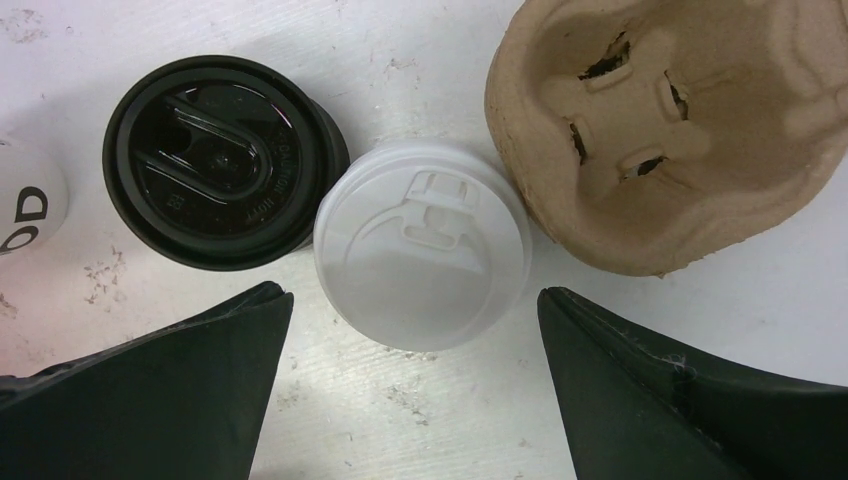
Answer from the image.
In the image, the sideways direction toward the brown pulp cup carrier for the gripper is right.
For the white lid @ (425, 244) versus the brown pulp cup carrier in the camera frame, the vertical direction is down.
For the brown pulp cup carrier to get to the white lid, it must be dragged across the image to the left.
